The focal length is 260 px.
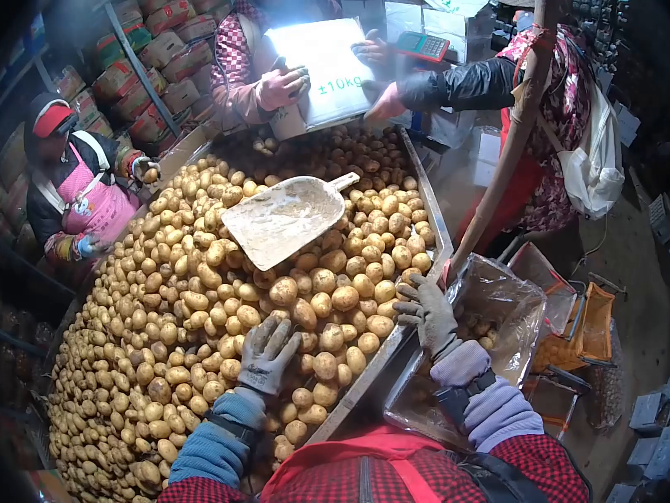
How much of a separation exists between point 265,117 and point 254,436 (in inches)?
27.01

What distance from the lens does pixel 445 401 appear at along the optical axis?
0.324m

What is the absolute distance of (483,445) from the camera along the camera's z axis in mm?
262

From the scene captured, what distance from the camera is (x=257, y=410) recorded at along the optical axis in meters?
0.362

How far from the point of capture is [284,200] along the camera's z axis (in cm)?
59.0

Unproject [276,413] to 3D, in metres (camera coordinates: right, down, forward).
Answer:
(-0.130, 0.346, 0.465)

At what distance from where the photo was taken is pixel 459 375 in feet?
1.101

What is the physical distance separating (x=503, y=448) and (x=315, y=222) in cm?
56.1

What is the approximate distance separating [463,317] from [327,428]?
1.734 feet

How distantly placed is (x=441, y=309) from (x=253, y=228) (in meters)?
0.401

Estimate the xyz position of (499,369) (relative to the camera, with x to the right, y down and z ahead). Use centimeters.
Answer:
(38.8, 28.2, 47.3)

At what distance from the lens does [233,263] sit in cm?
54.8

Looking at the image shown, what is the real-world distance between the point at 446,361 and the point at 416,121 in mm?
1341

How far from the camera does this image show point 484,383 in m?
0.321

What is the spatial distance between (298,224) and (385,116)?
347 millimetres

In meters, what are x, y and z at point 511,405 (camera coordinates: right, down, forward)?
(0.274, 0.242, 0.279)

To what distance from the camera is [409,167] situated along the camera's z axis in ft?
2.434

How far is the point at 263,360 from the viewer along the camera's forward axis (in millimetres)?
405
